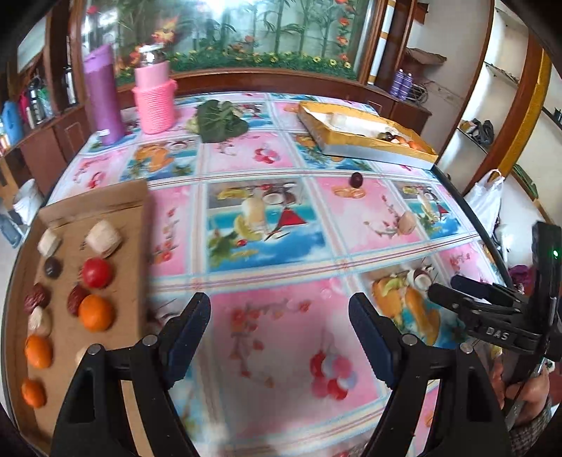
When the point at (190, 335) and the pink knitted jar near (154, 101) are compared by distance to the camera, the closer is the point at (190, 335).
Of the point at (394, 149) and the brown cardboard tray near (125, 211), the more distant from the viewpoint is the point at (394, 149).
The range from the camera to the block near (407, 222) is 244 millimetres.
